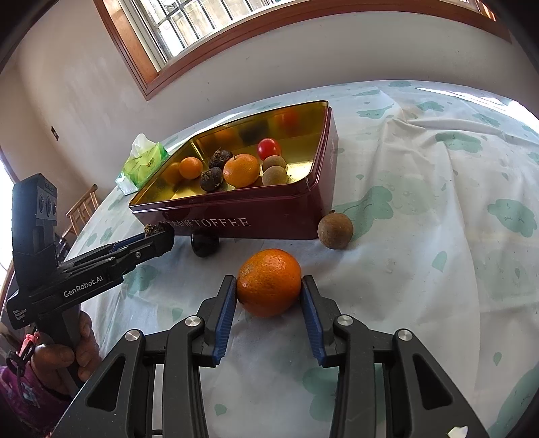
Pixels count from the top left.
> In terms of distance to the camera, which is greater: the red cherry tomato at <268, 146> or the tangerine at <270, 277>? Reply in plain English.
I think the red cherry tomato.
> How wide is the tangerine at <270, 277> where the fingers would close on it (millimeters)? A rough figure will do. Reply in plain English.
Around 35 mm, I'd say.
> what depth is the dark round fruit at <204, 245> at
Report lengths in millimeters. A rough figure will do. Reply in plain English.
168 mm, roughly.
